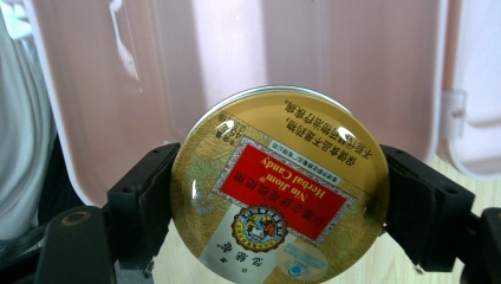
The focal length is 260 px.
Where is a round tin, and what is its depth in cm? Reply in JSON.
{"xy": [280, 185], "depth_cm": 7.0}
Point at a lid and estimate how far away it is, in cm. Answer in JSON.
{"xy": [147, 59], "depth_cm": 21.8}
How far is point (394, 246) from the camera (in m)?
0.268
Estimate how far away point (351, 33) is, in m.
0.219
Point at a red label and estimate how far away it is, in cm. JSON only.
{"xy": [264, 181], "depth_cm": 6.9}
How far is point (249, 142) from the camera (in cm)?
6.7
